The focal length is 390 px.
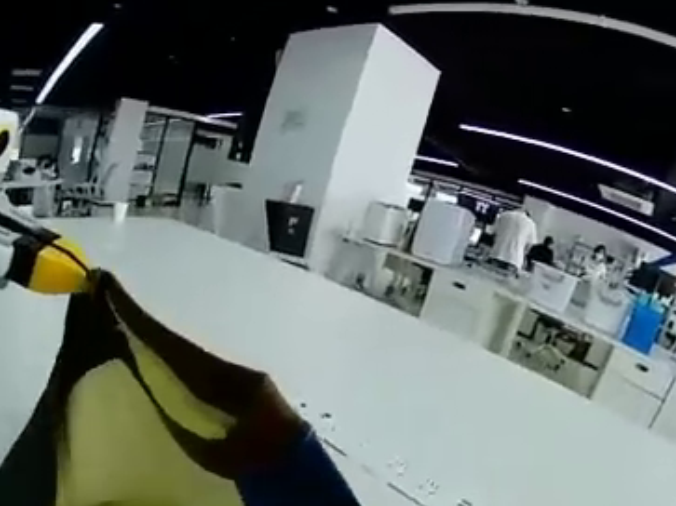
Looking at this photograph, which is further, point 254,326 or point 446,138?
point 446,138

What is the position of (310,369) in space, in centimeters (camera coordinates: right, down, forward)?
(-4.4, 17.5, 57.5)

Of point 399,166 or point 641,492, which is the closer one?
point 641,492

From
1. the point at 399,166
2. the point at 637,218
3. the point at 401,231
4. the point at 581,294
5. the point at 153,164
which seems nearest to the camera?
the point at 581,294

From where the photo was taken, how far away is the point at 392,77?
9.964 feet

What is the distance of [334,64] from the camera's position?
2.949 m

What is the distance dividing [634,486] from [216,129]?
7252 millimetres

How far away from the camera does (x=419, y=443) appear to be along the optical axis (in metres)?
0.429

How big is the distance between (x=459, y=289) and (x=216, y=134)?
18.984 feet

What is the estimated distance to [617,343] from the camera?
5.432 ft

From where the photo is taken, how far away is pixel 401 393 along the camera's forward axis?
560mm

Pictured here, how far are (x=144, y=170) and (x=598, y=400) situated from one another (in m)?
6.759

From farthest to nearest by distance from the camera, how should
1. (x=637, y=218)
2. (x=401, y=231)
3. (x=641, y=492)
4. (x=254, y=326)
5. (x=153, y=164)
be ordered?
1. (x=153, y=164)
2. (x=637, y=218)
3. (x=401, y=231)
4. (x=254, y=326)
5. (x=641, y=492)

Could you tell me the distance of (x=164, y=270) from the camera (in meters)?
0.939

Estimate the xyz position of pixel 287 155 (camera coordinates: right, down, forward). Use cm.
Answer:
(-41.3, -81.4, 314.2)

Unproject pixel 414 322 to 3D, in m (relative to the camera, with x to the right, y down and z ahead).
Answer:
(0.193, 0.175, 0.966)

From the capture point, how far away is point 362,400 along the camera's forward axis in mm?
511

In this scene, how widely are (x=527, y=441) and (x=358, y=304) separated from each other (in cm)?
59.2

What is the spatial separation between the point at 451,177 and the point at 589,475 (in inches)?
245.15

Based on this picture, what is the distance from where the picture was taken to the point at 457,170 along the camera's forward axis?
621.6 centimetres

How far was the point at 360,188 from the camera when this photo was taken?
10.358ft

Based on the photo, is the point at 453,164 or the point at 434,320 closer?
the point at 434,320

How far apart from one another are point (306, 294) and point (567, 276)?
164.9 centimetres
